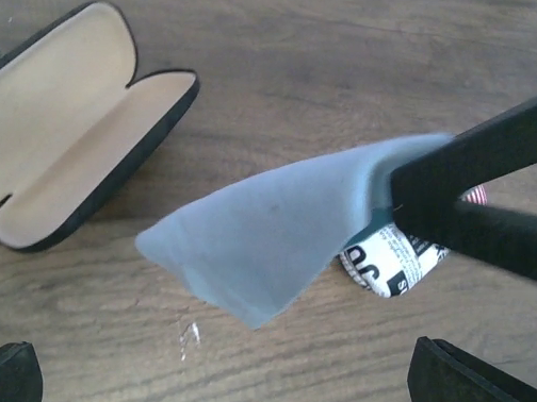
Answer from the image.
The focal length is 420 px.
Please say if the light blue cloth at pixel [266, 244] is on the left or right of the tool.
Right

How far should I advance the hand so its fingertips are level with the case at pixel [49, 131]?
19.1 centimeters

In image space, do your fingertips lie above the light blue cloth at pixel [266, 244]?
No

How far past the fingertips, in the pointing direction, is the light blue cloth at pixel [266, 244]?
4.3 centimeters

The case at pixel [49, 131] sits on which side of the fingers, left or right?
Left

